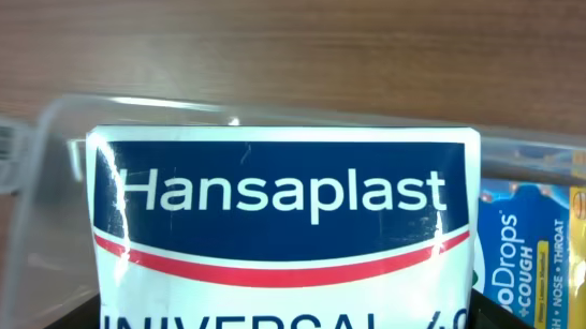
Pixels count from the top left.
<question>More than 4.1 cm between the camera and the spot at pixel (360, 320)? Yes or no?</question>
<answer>yes</answer>
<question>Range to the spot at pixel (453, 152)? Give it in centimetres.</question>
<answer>7.1 cm</answer>
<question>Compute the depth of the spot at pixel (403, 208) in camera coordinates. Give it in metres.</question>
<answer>0.068 m</answer>
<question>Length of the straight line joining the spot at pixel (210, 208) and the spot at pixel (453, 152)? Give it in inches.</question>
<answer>2.0 in</answer>
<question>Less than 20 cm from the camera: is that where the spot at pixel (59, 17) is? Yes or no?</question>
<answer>no</answer>
